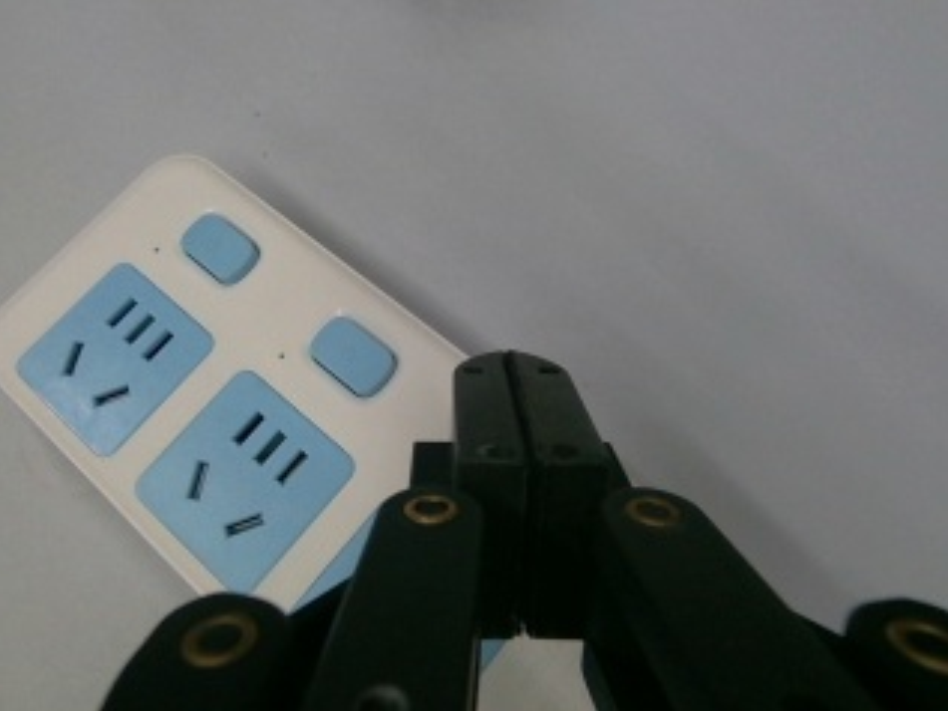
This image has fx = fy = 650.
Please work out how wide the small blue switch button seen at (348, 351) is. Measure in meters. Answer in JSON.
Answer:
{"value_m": 0.012}
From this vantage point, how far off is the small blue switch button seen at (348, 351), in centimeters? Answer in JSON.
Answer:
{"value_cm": 13.4}
